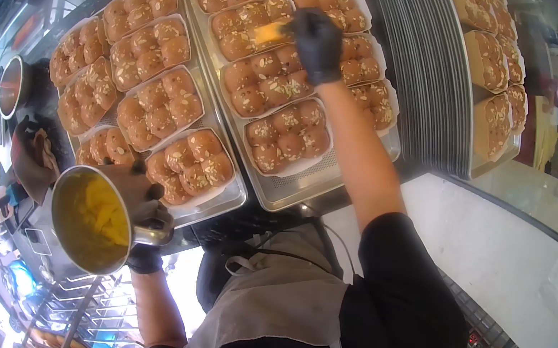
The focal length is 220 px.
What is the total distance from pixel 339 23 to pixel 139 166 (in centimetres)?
46.1

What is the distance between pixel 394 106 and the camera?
1.532ft

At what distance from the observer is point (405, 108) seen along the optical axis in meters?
0.476

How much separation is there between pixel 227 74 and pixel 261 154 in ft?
0.576

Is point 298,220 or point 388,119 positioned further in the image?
point 298,220

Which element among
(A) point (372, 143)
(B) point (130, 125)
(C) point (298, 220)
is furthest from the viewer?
(C) point (298, 220)

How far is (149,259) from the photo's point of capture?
28.4cm

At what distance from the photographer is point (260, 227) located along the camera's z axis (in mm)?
542

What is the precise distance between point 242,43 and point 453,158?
50.2cm

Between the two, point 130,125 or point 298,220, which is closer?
point 130,125

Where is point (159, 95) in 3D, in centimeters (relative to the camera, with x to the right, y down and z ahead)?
(-23.0, -15.4, 35.9)

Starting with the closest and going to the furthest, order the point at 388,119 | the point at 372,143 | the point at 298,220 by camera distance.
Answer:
1. the point at 372,143
2. the point at 388,119
3. the point at 298,220

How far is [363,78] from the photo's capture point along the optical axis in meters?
0.443

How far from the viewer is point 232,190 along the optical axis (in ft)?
1.629

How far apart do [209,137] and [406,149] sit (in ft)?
1.597

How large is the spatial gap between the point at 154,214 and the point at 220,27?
35.8 centimetres

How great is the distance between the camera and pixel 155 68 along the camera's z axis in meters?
0.346

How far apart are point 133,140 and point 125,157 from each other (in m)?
0.047

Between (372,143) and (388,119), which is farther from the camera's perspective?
(388,119)

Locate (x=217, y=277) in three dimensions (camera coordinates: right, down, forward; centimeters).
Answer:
(-13.2, 22.3, 42.3)

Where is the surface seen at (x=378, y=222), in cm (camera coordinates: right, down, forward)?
(14.5, 7.0, 29.0)

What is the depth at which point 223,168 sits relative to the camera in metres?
0.426

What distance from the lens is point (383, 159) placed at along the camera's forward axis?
12.35 inches
